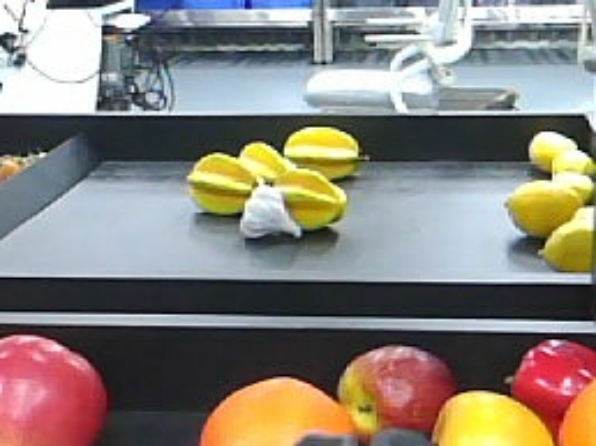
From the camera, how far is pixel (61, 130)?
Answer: Approx. 165.4cm.
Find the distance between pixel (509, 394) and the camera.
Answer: Approx. 81.2cm.
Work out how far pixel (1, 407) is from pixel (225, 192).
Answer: Approx. 65.4cm.
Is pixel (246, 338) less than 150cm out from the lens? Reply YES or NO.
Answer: YES.
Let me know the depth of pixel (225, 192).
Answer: Approx. 134.6cm.
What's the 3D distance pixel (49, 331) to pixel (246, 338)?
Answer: Approx. 14.5cm.
